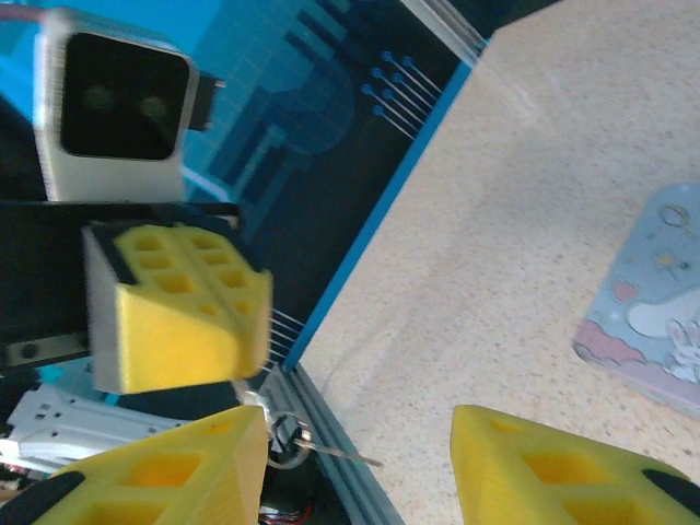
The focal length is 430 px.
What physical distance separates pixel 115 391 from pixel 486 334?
1.234 ft

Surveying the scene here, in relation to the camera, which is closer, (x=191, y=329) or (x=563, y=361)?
(x=191, y=329)

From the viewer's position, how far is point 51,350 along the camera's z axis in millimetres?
162

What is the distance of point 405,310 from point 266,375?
38.6 cm

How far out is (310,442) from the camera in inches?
23.00

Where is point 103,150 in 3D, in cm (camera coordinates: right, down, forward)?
(-9.1, -4.3, 15.5)

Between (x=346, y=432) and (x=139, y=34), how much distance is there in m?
0.507

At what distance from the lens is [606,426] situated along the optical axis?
12.03 inches

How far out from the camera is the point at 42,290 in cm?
15.1

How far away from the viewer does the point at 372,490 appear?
1.519 feet

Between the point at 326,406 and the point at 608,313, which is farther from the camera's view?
the point at 326,406

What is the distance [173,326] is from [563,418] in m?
0.321

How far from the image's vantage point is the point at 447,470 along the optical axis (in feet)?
1.301

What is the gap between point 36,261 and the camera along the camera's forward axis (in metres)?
0.147

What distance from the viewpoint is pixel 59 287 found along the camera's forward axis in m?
0.155

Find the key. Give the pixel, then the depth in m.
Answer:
(329, 451), 0.540 m

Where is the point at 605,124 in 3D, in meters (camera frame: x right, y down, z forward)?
(0.268, -0.151, 0.448)
